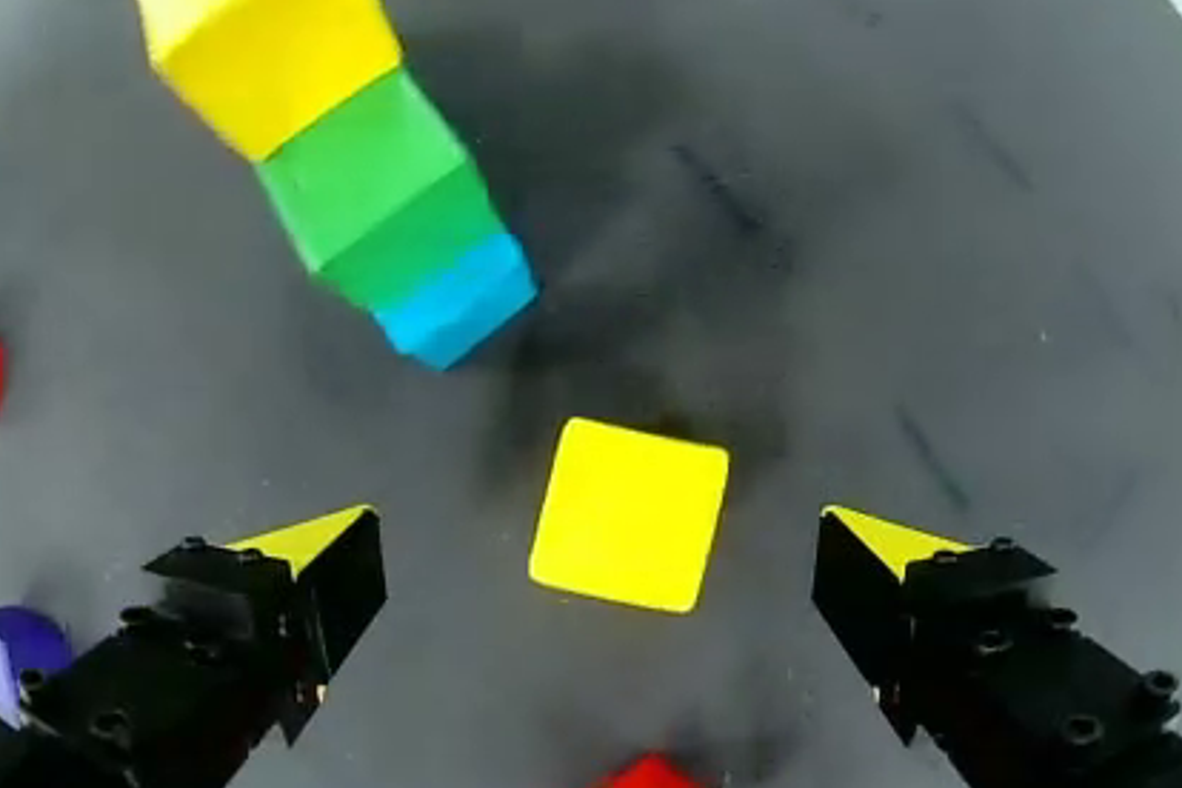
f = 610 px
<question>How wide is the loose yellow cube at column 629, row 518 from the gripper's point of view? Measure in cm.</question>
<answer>3.0 cm</answer>
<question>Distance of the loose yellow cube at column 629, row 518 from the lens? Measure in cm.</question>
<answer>10.0 cm</answer>
